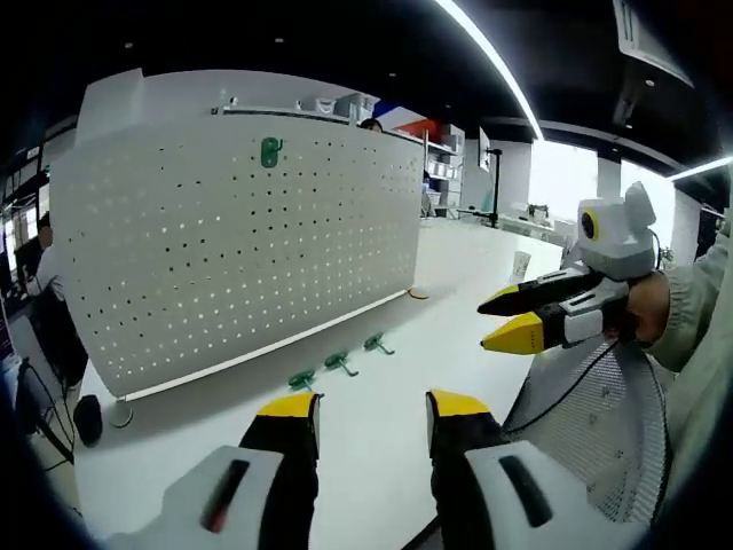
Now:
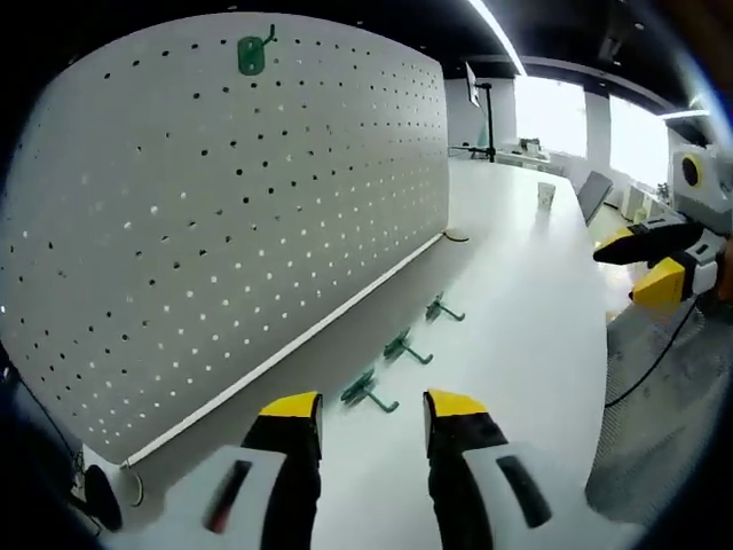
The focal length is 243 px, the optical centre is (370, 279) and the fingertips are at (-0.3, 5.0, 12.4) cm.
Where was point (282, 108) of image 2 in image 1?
[288, 192]
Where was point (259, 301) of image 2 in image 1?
[238, 316]
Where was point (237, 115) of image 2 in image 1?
[254, 194]
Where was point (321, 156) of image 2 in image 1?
[312, 224]
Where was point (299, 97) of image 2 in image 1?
[302, 184]
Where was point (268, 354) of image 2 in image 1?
[240, 352]
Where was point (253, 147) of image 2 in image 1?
[263, 216]
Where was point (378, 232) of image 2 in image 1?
[344, 282]
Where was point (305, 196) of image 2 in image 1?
[293, 250]
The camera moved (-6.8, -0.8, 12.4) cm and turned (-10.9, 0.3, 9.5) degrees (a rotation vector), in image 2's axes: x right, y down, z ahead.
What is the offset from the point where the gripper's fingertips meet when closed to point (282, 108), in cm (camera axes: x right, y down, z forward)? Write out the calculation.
Same point in image 1: (288, 192)
Lens distortion: too large to triangulate
Depth by eye ≈ 16.7 cm
Right of the camera ≈ -7.9 cm
Down from the camera ≈ -15.4 cm
From the fingertips = (right, down, depth) − fingertips = (-7.9, -15.4, 16.7) − (-0.3, 5.0, 12.4) = (-7.6, -20.4, 4.3) cm
Would the fingertips close on that exact spot? no
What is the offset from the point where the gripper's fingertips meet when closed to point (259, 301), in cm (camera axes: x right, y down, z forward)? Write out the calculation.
Same point in image 1: (238, 316)
Lens distortion: too large to triangulate
Depth by eye ≈ 21.9 cm
Right of the camera ≈ -10.8 cm
Down from the camera ≈ 2.1 cm
From the fingertips = (right, down, depth) − fingertips = (-10.8, 2.1, 21.9) − (-0.3, 5.0, 12.4) = (-10.5, -2.9, 9.5) cm
Would the fingertips close on that exact spot? no
